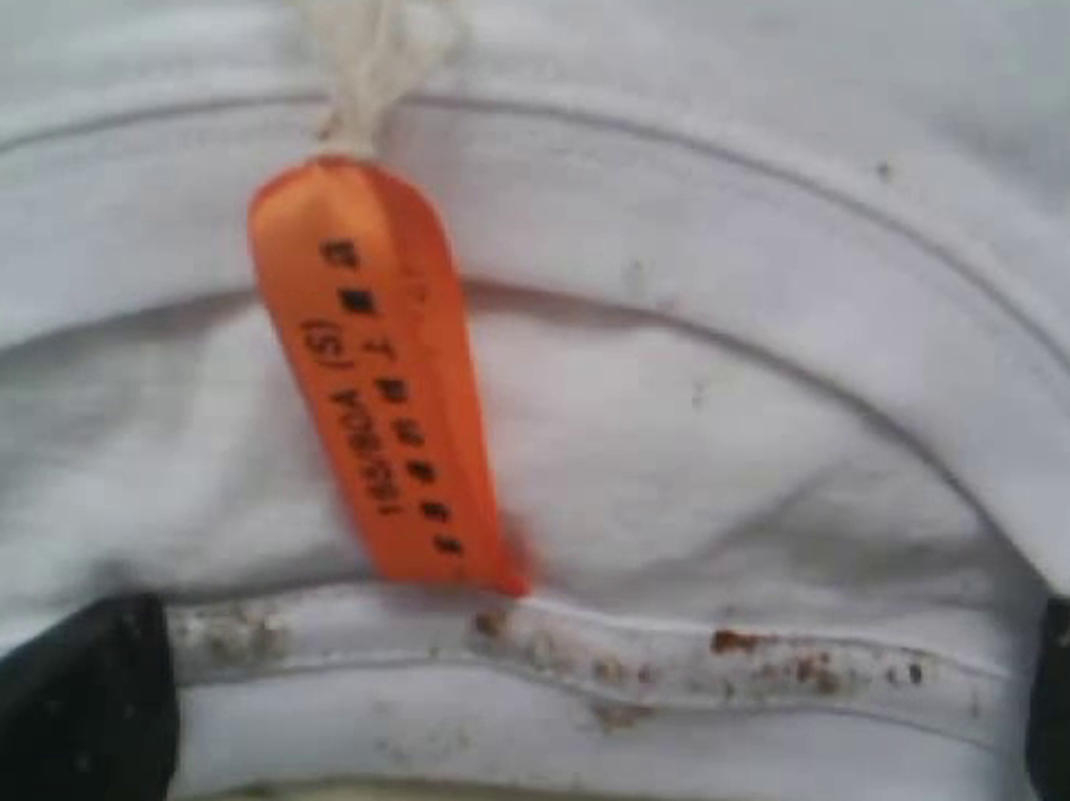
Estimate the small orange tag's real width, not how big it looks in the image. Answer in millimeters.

16 millimetres

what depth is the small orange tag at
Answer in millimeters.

96 millimetres

